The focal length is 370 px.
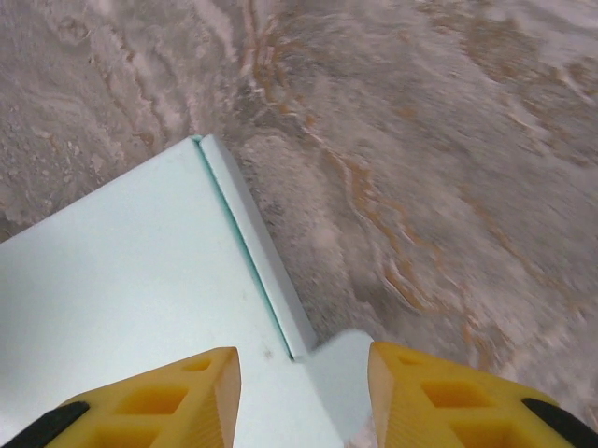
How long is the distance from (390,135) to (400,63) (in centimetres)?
3.7

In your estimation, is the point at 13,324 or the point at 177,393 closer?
the point at 177,393

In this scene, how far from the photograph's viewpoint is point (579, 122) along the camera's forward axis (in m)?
0.166

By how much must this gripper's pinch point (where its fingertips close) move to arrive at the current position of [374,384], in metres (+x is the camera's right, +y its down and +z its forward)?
(0.017, 0.003, -0.005)

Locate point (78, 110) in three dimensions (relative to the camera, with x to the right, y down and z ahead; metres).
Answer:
(-0.131, -0.068, 0.214)

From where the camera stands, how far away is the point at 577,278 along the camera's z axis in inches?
6.39

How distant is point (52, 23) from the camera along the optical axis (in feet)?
0.727

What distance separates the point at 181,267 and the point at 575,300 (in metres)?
0.174

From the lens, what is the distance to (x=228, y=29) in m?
0.200

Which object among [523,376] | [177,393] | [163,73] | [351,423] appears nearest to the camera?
[177,393]

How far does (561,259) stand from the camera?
164mm

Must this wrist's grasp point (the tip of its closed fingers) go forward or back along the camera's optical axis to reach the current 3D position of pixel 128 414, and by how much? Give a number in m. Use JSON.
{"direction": "back", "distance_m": 0.030}

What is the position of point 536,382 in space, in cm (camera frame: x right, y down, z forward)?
(10.6, 7.1, 16.2)

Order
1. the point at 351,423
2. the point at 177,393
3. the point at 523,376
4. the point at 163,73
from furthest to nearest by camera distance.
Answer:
the point at 163,73
the point at 523,376
the point at 351,423
the point at 177,393

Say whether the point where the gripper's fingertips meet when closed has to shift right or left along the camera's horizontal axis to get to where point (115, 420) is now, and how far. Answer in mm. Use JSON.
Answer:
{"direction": "left", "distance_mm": 32}

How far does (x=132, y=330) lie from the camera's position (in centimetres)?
15.6

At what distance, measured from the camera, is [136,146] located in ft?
0.675

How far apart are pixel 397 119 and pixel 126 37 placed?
0.164 m

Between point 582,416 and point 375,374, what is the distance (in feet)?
0.448

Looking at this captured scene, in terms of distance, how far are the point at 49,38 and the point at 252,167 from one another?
0.511 feet

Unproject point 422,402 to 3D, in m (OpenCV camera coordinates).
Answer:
(0.021, 0.031, 0.063)

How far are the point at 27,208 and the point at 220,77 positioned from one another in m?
0.140

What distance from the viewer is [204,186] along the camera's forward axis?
0.153 meters

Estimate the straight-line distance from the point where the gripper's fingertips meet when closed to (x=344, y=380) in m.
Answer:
0.058

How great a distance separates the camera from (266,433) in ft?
0.471

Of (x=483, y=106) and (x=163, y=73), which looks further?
(x=163, y=73)

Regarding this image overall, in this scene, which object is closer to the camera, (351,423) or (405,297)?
(351,423)
